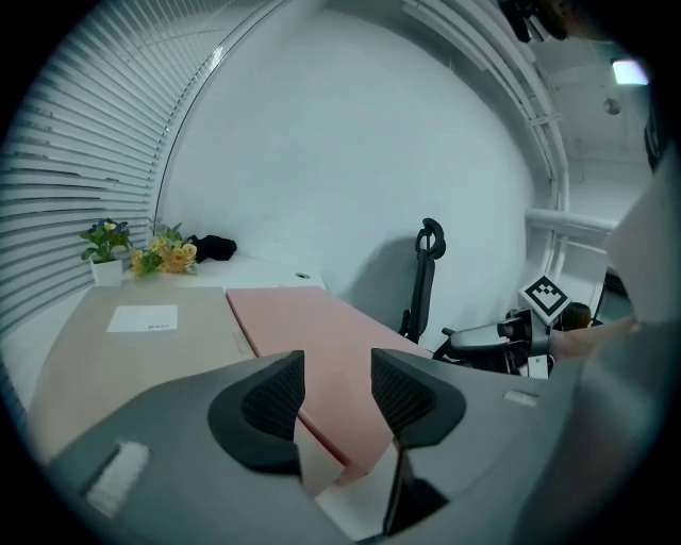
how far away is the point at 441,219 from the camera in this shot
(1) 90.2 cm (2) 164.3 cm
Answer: (1) 90.2 cm
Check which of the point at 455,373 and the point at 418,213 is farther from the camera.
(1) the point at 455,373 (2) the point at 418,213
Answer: (2) the point at 418,213
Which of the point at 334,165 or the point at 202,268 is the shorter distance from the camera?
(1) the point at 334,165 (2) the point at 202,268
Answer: (2) the point at 202,268
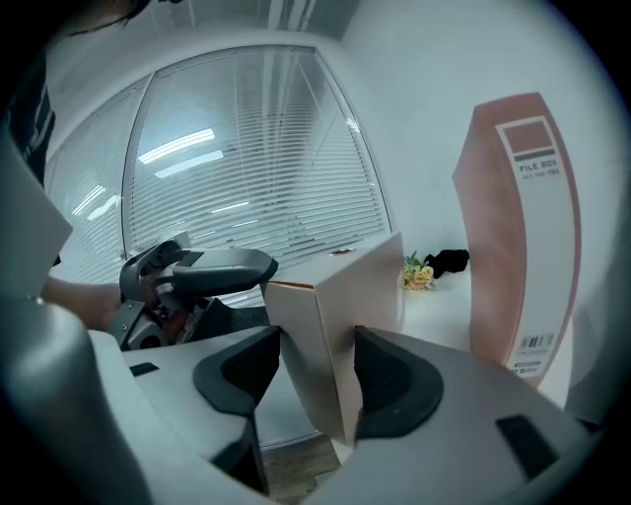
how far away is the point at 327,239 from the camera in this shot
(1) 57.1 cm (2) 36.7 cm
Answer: (1) 57.1 cm
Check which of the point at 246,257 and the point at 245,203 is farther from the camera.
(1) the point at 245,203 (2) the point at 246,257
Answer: (1) the point at 245,203
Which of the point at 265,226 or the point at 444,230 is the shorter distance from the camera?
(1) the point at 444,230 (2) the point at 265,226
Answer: (2) the point at 265,226
